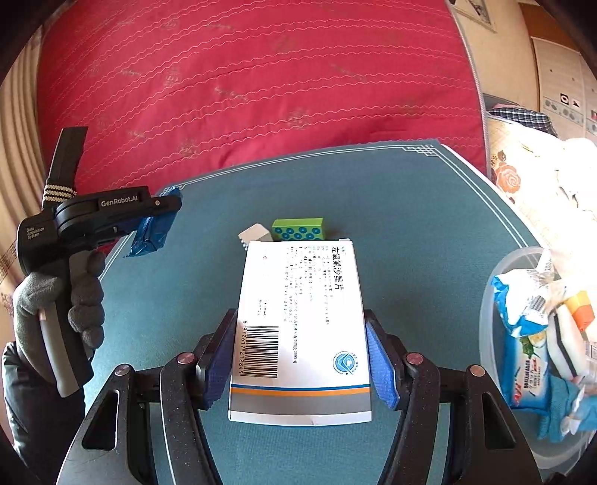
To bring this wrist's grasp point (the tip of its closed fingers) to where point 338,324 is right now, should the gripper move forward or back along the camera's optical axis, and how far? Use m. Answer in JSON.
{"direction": "back", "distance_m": 0.027}

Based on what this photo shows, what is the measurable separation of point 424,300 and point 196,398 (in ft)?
0.66

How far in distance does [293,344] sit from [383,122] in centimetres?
61.8

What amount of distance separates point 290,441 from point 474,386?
13.6 centimetres

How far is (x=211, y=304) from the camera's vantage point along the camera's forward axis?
0.24 m

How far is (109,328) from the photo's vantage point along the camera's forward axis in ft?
0.78

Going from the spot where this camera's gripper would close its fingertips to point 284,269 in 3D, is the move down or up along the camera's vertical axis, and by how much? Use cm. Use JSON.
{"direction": "up", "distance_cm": 2.8}

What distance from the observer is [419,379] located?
0.06 meters

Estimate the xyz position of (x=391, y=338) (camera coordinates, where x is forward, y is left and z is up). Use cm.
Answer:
(8.7, -3.9, -3.6)

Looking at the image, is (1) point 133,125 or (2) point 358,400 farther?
(1) point 133,125

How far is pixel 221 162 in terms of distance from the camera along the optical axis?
0.58m

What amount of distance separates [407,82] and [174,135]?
0.67 m

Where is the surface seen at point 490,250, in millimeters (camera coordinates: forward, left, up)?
(206, -231, 5)

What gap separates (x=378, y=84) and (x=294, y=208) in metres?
0.46

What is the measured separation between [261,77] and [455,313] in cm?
64.4

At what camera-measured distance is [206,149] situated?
562 mm

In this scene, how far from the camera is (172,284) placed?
0.28 m

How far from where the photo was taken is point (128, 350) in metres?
0.21

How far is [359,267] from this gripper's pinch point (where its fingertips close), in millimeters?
128

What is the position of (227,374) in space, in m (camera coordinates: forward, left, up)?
(0.083, 0.030, -0.050)

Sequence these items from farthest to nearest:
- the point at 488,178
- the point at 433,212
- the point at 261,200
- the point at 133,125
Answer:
the point at 488,178 → the point at 133,125 → the point at 261,200 → the point at 433,212

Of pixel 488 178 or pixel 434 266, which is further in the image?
pixel 488 178

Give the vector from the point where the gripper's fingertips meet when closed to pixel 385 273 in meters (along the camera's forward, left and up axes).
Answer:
(0.095, -0.088, 0.017)

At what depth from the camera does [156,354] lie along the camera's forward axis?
201 mm

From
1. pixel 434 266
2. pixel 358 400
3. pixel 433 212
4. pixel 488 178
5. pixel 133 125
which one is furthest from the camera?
pixel 488 178

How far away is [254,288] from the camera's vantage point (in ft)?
0.38

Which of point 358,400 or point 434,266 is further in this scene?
point 434,266
